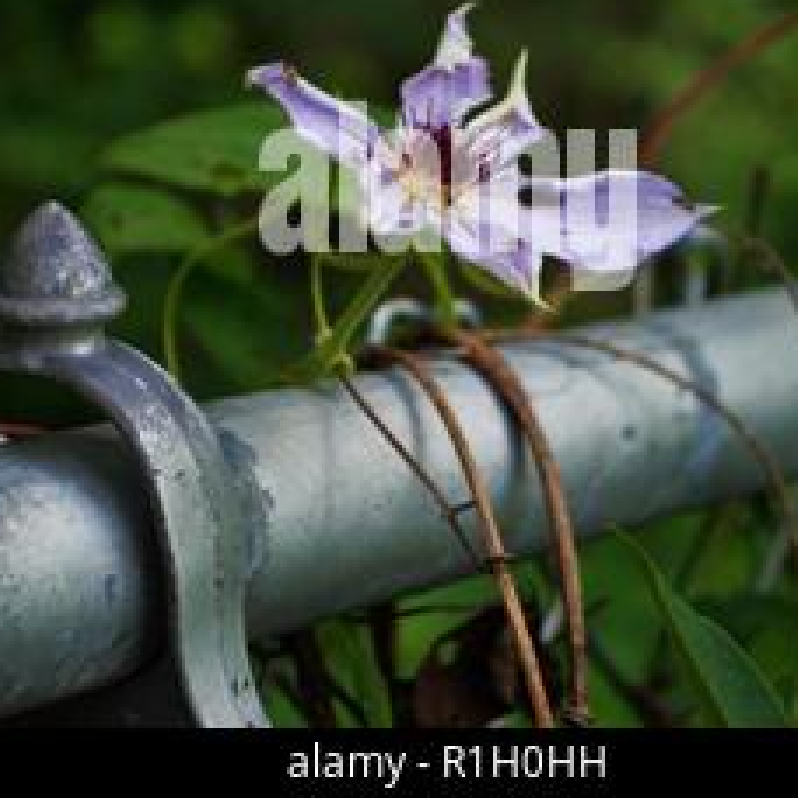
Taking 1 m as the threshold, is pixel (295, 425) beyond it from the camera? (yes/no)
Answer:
no
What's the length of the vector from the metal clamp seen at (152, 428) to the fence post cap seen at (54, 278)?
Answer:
Close to 0.033 m.
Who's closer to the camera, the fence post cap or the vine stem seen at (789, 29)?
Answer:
The fence post cap is closest.
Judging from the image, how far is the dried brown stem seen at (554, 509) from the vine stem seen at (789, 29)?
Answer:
It's about 0.238 m.
